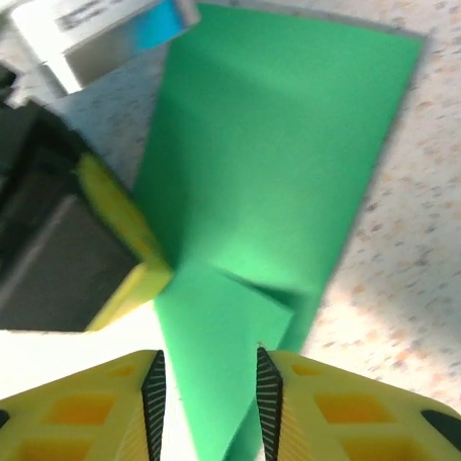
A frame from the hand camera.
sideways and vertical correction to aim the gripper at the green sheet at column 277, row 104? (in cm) right 3 and up 5
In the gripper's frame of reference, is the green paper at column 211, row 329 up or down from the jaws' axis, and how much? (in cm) down 4
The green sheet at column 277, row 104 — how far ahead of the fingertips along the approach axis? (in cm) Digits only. 9
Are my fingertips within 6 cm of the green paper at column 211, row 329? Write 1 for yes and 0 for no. 0
